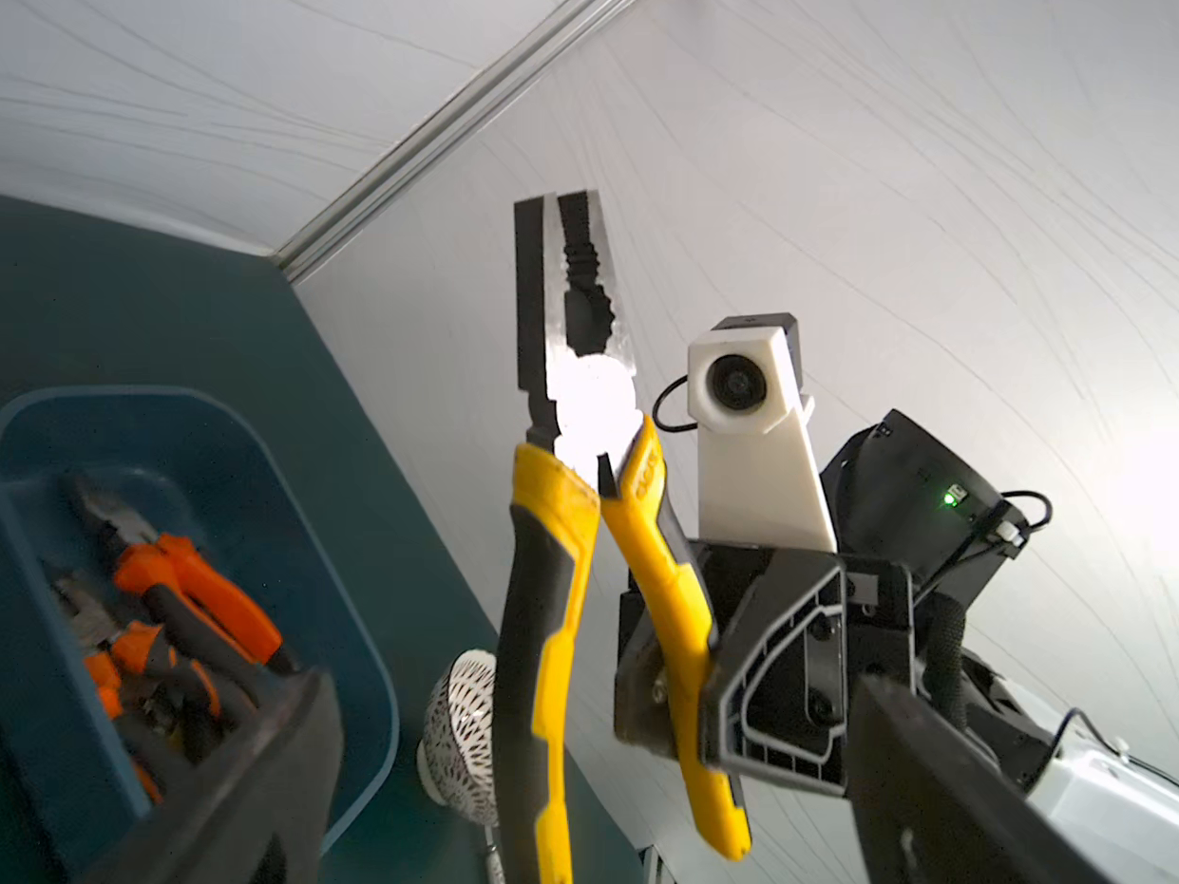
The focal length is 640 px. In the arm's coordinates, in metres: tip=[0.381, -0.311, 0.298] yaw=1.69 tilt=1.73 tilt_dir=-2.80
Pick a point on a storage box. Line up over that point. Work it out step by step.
Storage box: pixel (20, 448)
Spot straight below the gripper: below the image
Offset right in the image ≈ -0.144 m
Offset up in the image ≈ 0.215 m
Image right, in the arm's axes = (cos(yaw), sin(yaw)) = (cos(1.69), sin(1.69)) = (-0.119, 0.993)
Image up, in the arm's axes = (-sin(yaw), cos(yaw)) = (-0.993, -0.119)
Move = offset right · image right + offset up · image up = -0.144 · (-0.119, 0.993) + 0.215 · (-0.993, -0.119) = (-0.196, -0.169) m
New position = tip + move = (0.381, -0.311) + (-0.196, -0.169) = (0.185, -0.480) m
Length of the move = √((-0.196)² + (-0.169)²) = 0.259 m
Already lined up (within 0.02 m)? 0.259 ≥ 0.02, so no
